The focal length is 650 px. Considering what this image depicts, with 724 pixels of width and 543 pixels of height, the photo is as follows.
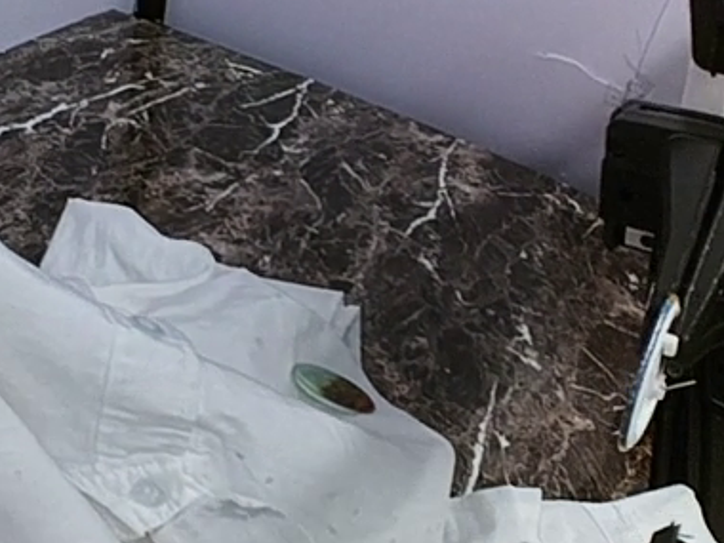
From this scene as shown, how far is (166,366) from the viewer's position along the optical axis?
191 mm

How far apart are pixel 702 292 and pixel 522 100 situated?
0.553m

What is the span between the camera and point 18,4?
59.6 cm

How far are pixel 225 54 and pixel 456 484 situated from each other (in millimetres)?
548

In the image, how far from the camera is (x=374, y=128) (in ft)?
2.115

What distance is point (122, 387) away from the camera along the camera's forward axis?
186mm

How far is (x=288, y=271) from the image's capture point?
1.485 ft

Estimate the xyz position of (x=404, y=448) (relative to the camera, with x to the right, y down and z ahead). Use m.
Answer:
(0.017, 0.069, 0.250)

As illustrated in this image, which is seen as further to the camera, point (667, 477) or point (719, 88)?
point (667, 477)

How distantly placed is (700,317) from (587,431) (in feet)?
0.854

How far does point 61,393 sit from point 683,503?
1.157 ft

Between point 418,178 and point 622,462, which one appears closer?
point 622,462

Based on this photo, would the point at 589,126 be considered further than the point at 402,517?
Yes

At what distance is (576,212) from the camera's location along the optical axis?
0.615 m

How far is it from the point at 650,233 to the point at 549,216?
360mm

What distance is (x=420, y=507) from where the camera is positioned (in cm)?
24.9

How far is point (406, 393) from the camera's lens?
394 mm

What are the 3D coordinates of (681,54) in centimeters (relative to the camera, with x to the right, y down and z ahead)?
(32.3, -21.6, 58.1)

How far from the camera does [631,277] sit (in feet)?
1.808

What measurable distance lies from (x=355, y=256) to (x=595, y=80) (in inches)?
13.69

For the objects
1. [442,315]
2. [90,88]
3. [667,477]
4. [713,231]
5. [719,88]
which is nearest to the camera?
[713,231]

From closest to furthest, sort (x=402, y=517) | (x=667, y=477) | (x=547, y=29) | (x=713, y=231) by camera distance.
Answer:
1. (x=713, y=231)
2. (x=402, y=517)
3. (x=667, y=477)
4. (x=547, y=29)

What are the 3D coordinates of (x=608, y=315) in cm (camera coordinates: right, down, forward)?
(19.9, 3.6, 50.2)
